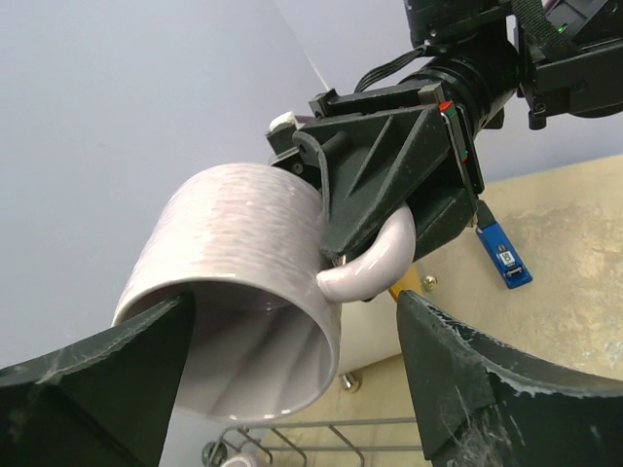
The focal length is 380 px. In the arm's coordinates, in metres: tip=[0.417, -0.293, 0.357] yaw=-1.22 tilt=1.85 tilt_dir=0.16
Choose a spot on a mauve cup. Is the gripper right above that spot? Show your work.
Mauve cup: pixel (235, 240)
Where the gripper would land: (295, 300)
Gap right in the image ≈ -0.003 m
Gap up in the image ≈ -0.001 m
Image right, in the arm's axes = (cos(yaw), sin(yaw)) = (cos(-1.22), sin(-1.22)) = (0.344, -0.939)
Image up, in the arm's axes = (-sin(yaw), cos(yaw)) = (0.939, 0.344)
Move = gap right · image right + gap up · image up = -0.003 · (0.344, -0.939) + (-0.001) · (0.939, 0.344) = (-0.002, 0.002) m
Goal = tip + move = (0.417, -0.293) + (-0.002, 0.002) = (0.415, -0.291) m
Distance to move = √((-0.002)² + 0.002²) = 0.003 m
Lined up (within 0.02 m)? 0.003 < 0.02, so yes
